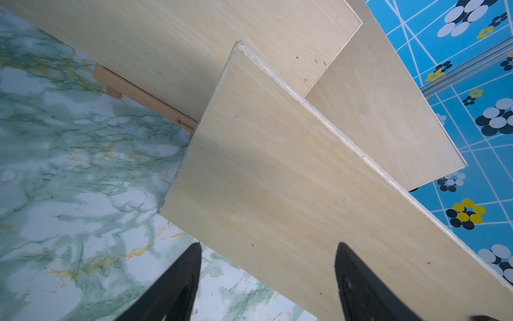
Q: Before grasping the plywood board at [278, 180], should you move the gripper right?
A: yes
Q: How far forward of the tool tip is the plywood board at [278, 180], along the tool axis? Roughly is fine.
A: 10 cm
